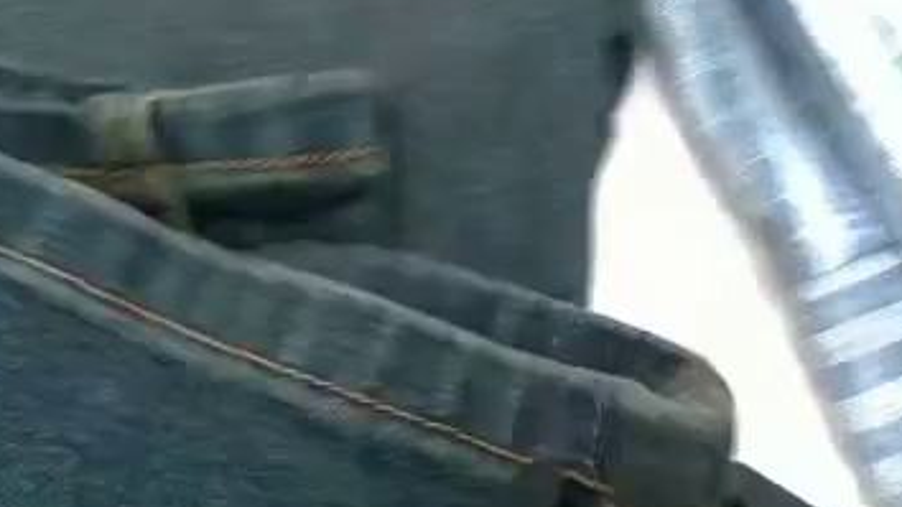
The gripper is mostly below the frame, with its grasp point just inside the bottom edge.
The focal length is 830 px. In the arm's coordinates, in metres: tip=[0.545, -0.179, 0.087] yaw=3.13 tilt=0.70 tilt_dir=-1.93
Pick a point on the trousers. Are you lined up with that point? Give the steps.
Trousers: at (628, 492)
Spot straight below the gripper: (636, 503)
Offset right in the image ≈ -0.005 m
Offset up in the image ≈ 0.000 m
Image right, in the arm's axes = (cos(yaw), sin(yaw)) = (cos(3.13), sin(3.13)) = (-1.000, 0.012)
Image up, in the arm's axes = (-sin(yaw), cos(yaw)) = (-0.012, -1.000)
Move = offset right · image right + offset up · image up = -0.005 · (-1.000, 0.012) + 0.000 · (-0.012, -1.000) = (0.005, 0.000) m
New position = tip + move = (0.545, -0.179) + (0.005, 0.000) = (0.550, -0.179) m
Distance to move = √(0.005² + 0.000²) = 0.005 m
Lined up (within 0.02 m)? 0.005 < 0.02, so yes
